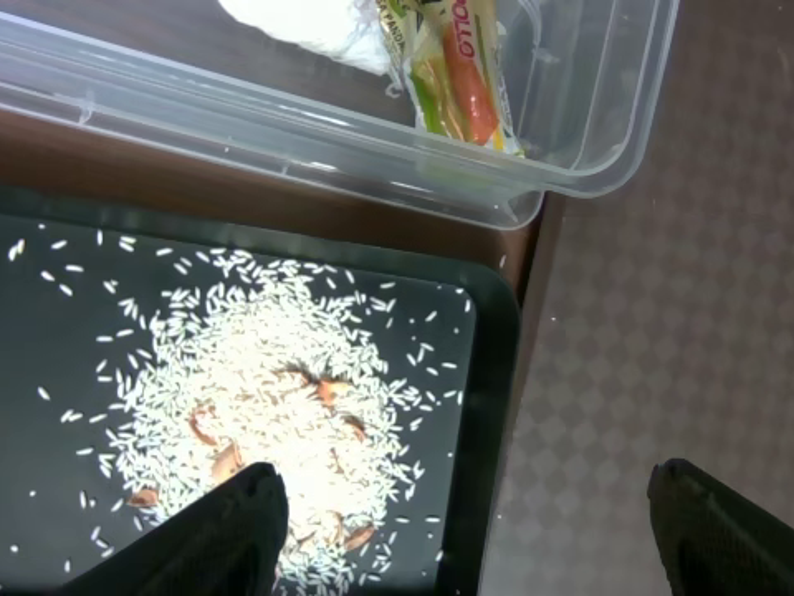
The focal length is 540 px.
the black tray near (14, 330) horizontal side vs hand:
Left
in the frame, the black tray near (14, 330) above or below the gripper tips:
Above
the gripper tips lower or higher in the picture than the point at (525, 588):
Higher
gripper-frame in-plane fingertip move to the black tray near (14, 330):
Left: 188 mm / down: 37 mm
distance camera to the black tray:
222 mm
